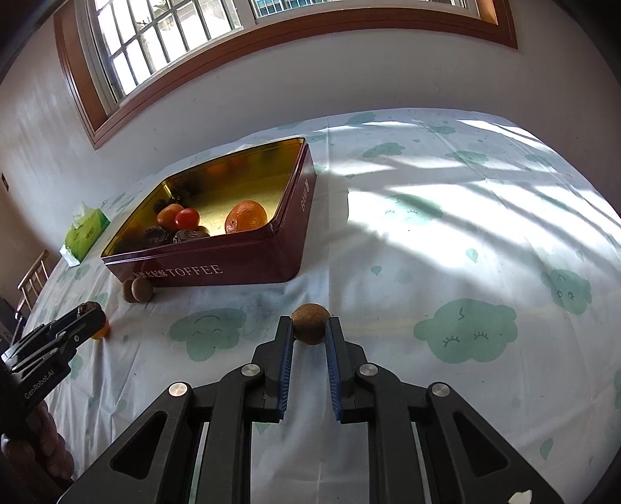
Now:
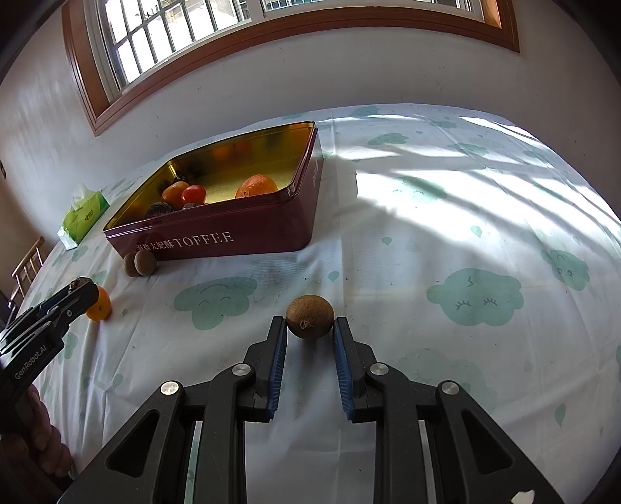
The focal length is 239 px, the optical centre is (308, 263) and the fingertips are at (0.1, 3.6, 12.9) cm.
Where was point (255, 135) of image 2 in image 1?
[248, 153]
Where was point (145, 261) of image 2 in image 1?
[142, 289]
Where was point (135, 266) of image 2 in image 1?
[133, 293]
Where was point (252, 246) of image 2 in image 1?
[241, 277]
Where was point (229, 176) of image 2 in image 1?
[225, 195]
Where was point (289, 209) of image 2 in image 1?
[274, 243]
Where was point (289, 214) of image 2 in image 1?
[275, 246]
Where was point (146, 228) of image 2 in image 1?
[140, 258]
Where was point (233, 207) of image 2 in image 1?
[220, 242]
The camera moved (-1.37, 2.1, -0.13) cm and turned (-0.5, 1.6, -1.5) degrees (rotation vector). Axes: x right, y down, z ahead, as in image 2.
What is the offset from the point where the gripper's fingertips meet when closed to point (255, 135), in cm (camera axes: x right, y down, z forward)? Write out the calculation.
In image 1: (248, 153)
Lens distortion: too large to triangulate
Estimated depth ~ 27.5 cm
Right of the camera ~ -7.0 cm
Down from the camera ~ -16.7 cm
From the fingertips = (right, down, depth) - fingertips = (-7.0, -16.7, 27.5) - (0.1, 3.6, 12.9) = (-7.1, -20.3, 14.6) cm
If I closed now, would that point be between the fingertips? no
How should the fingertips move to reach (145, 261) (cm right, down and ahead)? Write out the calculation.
In image 1: (142, 289)
Lens distortion: too large to triangulate
Estimated depth ~ 18.8 cm
Right of the camera ~ -15.5 cm
Down from the camera ~ -0.2 cm
From the fingertips = (right, down, depth) - fingertips = (-15.5, -0.2, 18.8) - (0.1, 3.6, 12.9) = (-15.6, -3.8, 5.9) cm
If I closed now, would that point be between the fingertips? no
